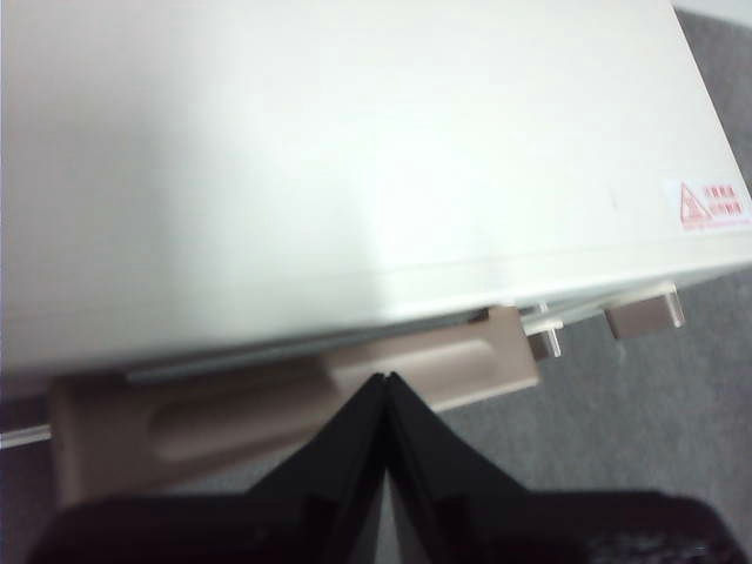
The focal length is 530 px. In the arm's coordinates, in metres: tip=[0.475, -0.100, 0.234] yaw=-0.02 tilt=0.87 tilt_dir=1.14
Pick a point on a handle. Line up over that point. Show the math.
Handle: pixel (307, 394)
Going straight down, the gripper lands at: (225, 475)
Offset right in the picture ≈ -0.013 m, after correcting for the viewing angle (in raw pixels, the point is right of the landing spot)
Offset up in the picture ≈ 0.008 m
Picture right, in the arm's axes = (cos(yaw), sin(yaw)) = (cos(-0.02), sin(-0.02)) = (1.000, -0.020)
Picture up, in the arm's axes = (-sin(yaw), cos(yaw)) = (0.020, 1.000)
Move = offset right × picture right + offset up × picture up = -0.013 × (1.000, -0.020) + 0.008 × (0.020, 1.000) = (-0.013, 0.008) m
New position = tip + move = (0.475, -0.100) + (-0.013, 0.008) = (0.462, -0.092) m
Distance to move = √((-0.013)² + 0.008²) = 0.015 m
Lined up to begin with (within 0.02 m)? 0.015 < 0.02, so yes
